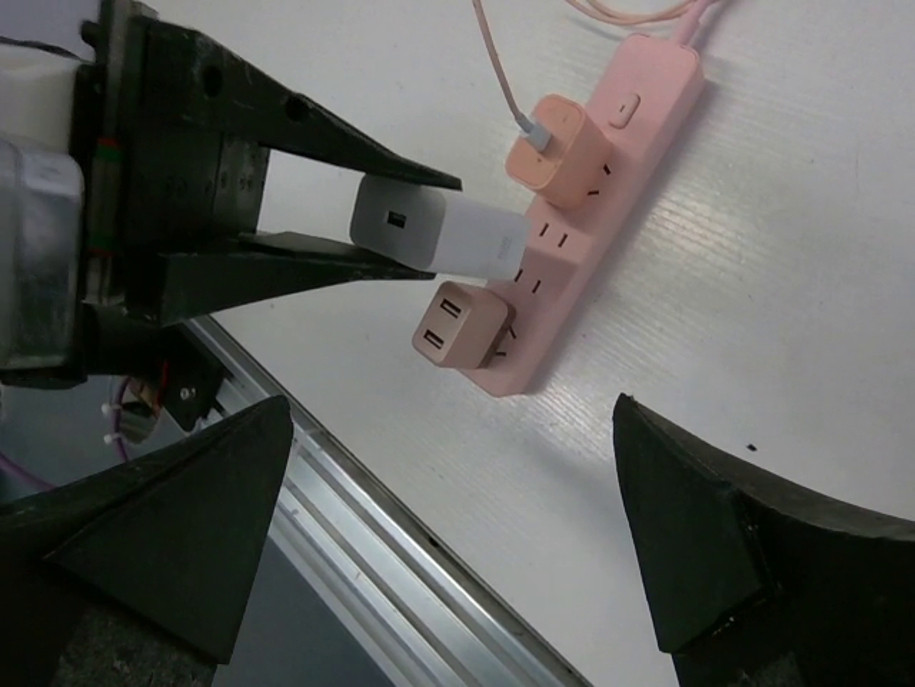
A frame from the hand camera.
If I want a cropped picture showing the pink power strip without the plug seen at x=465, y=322, should I cut from the left or right side?
Answer: Left.
Were the pink power strip exchanged with an item placed at the very middle of the picture, in which direction, left or right, would the pink power strip be carried?
Answer: Left.
